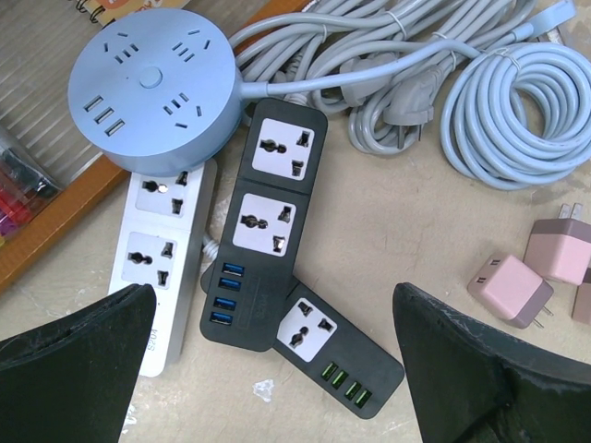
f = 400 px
Can you tell how far the surface at (318, 352) is from the camera? Tell me briefly.
The surface at (318, 352) sits about 11.0 inches away.

distance from the surface at (118, 211) to the surface at (144, 30)? Tell me briefly.
Close to 5.1 inches.

So how far away from us is the surface at (166, 300) in this picture? Tell me briefly.
I'd estimate 10.5 inches.

At what distance from the camera does the surface at (144, 30) appear? Tell me briefly.
It's 10.1 inches away.

Could you estimate how far the surface at (490, 87) is from the camera? Tell me briefly.
It's about 11.1 inches away.

distance from camera to the surface at (118, 211)? Tell me briefly.
Somewhere near 11.9 inches.

Distance of the surface at (243, 267) from the lens? Tell me briefly.
Around 9.8 inches.

Estimate the camera's range to the surface at (414, 46). Tell me briefly.
About 11.1 inches.

